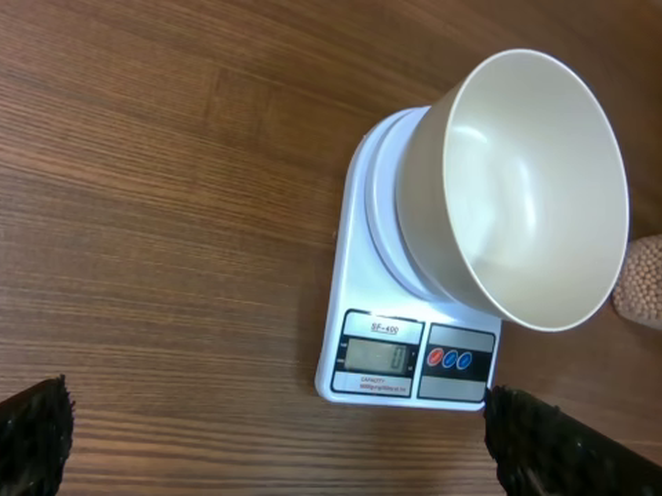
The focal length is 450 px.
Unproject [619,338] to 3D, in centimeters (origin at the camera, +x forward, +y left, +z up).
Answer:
(48.1, -29.3, -9.2)

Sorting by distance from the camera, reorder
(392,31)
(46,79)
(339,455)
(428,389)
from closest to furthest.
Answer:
1. (46,79)
2. (339,455)
3. (428,389)
4. (392,31)

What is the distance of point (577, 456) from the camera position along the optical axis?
2.93 inches

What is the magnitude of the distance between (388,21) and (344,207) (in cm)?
16.6

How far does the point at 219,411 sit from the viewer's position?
0.266 m

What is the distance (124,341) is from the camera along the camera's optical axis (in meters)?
0.241

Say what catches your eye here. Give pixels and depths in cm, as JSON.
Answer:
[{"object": "white scale", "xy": [411, 360], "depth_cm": 32.0}, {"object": "empty white bowl", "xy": [531, 186], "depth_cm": 34.8}]

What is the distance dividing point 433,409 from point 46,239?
11.50 inches

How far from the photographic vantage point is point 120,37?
0.254 metres

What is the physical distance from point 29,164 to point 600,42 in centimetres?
56.7

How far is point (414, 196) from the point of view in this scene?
0.260 meters

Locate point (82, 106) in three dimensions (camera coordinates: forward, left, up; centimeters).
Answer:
(24.0, 14.1, 8.0)

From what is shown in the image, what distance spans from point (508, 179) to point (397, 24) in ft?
0.501

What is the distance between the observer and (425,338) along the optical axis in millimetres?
325

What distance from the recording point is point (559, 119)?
0.317 m

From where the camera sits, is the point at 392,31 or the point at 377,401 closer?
the point at 377,401

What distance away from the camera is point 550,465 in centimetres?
8.1

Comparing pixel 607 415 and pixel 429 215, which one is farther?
pixel 607 415
